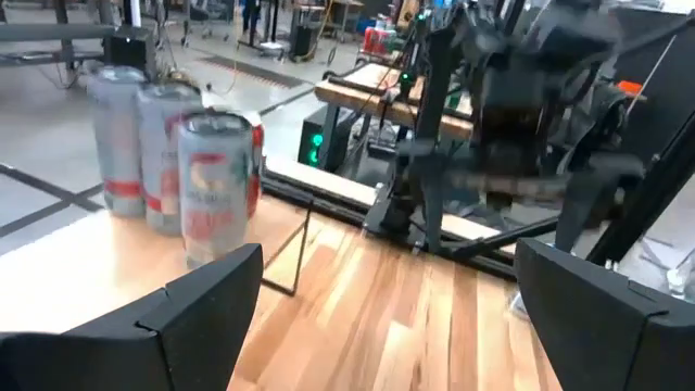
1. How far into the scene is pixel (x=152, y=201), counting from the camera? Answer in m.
0.359
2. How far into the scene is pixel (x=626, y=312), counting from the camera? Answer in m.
0.067
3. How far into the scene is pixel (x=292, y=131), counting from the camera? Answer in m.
3.126
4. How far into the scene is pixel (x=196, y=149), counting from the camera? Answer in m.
0.278
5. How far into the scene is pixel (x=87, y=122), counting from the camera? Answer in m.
2.633
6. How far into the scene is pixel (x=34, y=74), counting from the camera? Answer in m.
3.133
